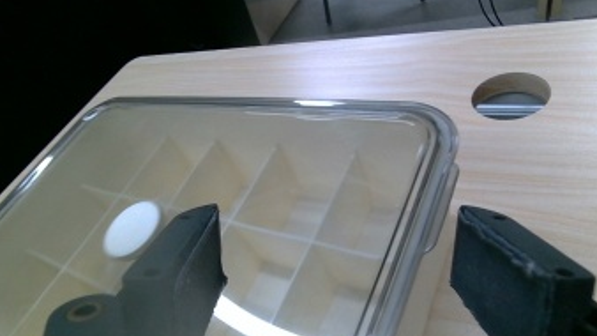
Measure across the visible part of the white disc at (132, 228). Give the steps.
True size: about 3.5 cm
Endpoints: (107, 254), (156, 205)
Size in pixels = sqrt((156 - 107)^2 + (254 - 205)^2) = 69 px
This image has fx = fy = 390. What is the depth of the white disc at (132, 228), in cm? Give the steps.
Depth = focal length * true size / size in pixels = 390 * 3.5 / 69 = 19.8 cm
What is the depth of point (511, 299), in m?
0.076
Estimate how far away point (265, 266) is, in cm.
24.8
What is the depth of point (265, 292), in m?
0.242
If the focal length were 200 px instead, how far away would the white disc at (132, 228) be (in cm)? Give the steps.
Depth = focal length * true size / size in pixels = 200 * 3.5 / 69 = 10.1 cm
